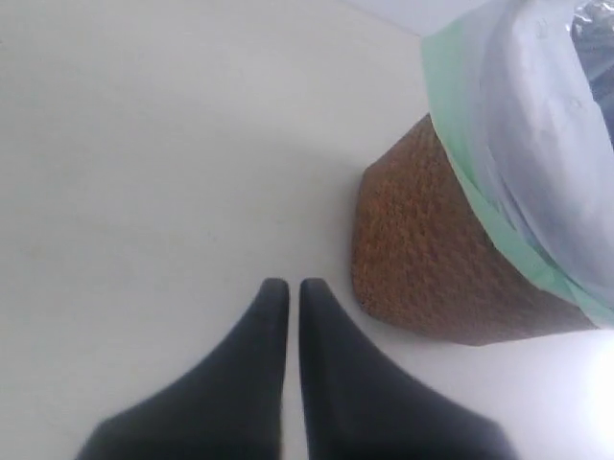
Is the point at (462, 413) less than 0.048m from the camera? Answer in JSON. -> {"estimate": false}
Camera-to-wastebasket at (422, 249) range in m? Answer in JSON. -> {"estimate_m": 0.34}
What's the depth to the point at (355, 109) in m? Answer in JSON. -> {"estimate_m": 0.56}
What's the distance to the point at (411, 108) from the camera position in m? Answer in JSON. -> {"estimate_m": 0.61}
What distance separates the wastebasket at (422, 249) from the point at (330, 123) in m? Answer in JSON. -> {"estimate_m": 0.24}
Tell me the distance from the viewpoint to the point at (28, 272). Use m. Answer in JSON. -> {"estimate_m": 0.33}
